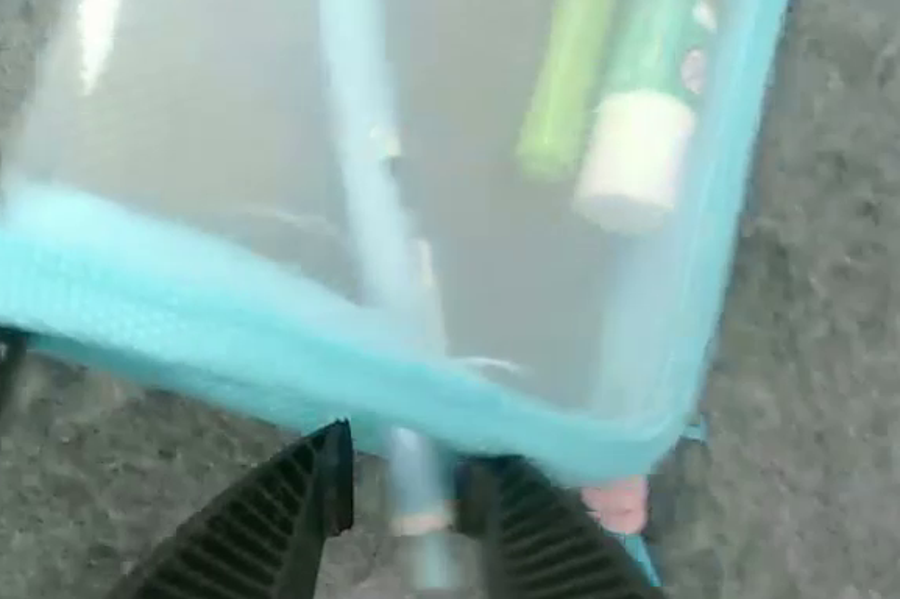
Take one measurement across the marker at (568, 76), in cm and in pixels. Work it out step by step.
True size ≈ 1.4 cm
Endpoints: (541, 69), (595, 84)
Apparent size = √((595 − 541)² + (84 − 69)²) = 56 px
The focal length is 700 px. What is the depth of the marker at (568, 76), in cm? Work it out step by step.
Distance from the camera = focal length × true size ÷ apparent size = 700 × 1.4 ÷ 56 = 17.5 cm
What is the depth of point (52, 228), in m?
0.109
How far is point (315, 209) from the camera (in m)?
0.168
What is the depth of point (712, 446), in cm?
18.8
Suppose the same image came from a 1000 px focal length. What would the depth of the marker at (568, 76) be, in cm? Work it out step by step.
Distance from the camera = focal length × true size ÷ apparent size = 1000 × 1.4 ÷ 56 = 25.0 cm
